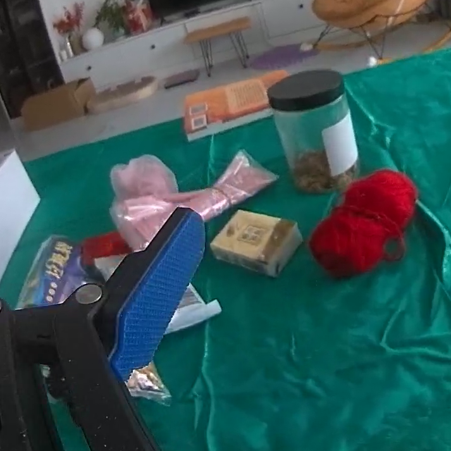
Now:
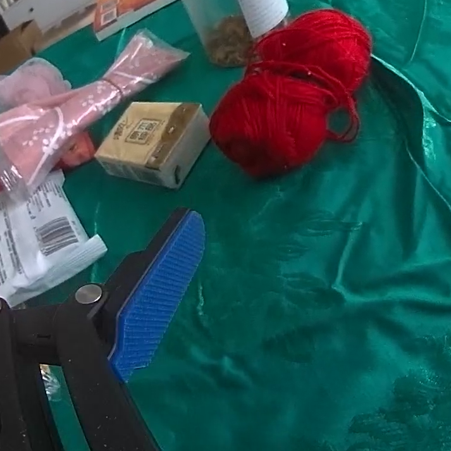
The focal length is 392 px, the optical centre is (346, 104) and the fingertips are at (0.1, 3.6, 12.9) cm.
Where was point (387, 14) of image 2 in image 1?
[429, 165]
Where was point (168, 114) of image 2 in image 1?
[272, 226]
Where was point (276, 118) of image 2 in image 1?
[355, 243]
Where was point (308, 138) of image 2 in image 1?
[372, 257]
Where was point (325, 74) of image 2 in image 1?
[387, 218]
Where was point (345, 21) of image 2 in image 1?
[401, 181]
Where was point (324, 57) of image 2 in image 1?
[386, 206]
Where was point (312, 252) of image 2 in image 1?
[369, 324]
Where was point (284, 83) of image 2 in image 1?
[362, 221]
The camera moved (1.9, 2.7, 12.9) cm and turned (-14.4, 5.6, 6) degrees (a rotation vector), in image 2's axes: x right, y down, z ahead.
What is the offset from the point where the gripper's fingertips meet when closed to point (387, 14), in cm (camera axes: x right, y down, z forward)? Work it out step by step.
Same point in image 1: (429, 165)
Lens distortion: too large to triangulate
Depth by eye ≈ 32.6 cm
Right of the camera ≈ 3.5 cm
Down from the camera ≈ -7.7 cm
From the fingertips = (right, down, depth) - fingertips = (3.5, -7.7, 32.6) - (0.1, 3.6, 12.9) = (3.4, -11.3, 19.7) cm
If I closed now, would that point be between the fingertips? no
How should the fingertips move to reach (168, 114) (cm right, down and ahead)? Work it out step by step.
Same point in image 1: (272, 226)
Lens distortion: too large to triangulate
Depth by eye ≈ 24.4 cm
Right of the camera ≈ -12.0 cm
Down from the camera ≈ 0.7 cm
From the fingertips = (right, down, depth) - fingertips = (-12.0, 0.7, 24.4) - (0.1, 3.6, 12.9) = (-12.1, -2.9, 11.5) cm
If I closed now, would that point be between the fingertips? no
